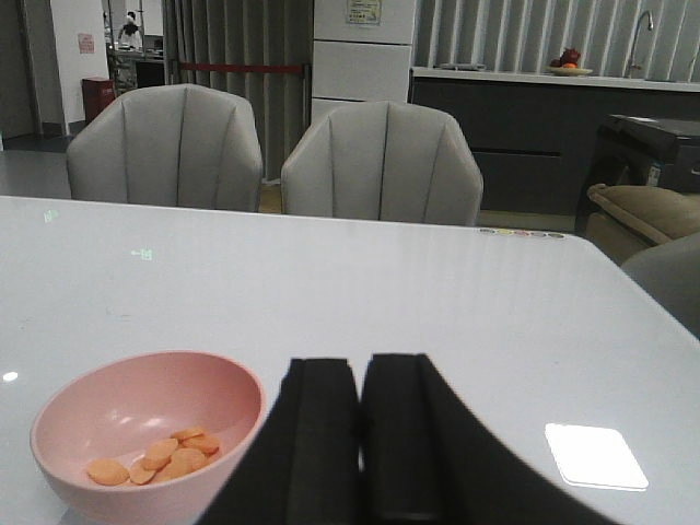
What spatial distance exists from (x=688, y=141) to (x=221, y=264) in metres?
1.485

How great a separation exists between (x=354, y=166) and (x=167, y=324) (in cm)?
85.5

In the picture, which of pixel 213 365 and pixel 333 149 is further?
pixel 333 149

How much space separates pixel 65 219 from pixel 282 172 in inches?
20.42

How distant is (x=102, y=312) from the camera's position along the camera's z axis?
571 mm

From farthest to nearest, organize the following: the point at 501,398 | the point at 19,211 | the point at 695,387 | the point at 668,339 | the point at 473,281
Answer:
the point at 19,211
the point at 473,281
the point at 668,339
the point at 695,387
the point at 501,398

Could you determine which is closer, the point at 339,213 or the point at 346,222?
the point at 346,222

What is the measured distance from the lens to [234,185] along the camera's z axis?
4.321 ft

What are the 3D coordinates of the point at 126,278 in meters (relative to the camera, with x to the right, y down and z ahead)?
(-0.267, 0.034, 0.655)

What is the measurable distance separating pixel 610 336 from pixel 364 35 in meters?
2.749

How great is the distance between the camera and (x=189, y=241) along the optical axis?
0.785 m

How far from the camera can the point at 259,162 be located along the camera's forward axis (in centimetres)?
128.9

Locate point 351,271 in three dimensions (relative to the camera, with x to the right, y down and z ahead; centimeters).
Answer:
(0.6, 2.9, 71.0)

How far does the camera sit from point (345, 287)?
2.180 feet

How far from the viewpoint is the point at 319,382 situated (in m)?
0.110

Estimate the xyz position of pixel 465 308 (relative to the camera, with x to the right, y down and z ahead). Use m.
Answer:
(0.137, 0.068, 0.623)

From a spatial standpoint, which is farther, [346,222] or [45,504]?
[346,222]

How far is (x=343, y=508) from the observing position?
0.253ft

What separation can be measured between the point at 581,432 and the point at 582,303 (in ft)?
0.853

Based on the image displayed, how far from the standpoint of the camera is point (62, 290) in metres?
0.614

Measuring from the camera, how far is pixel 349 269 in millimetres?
718

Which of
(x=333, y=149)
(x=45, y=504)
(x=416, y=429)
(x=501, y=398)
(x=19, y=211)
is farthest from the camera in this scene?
(x=333, y=149)

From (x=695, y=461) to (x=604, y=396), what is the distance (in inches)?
3.33
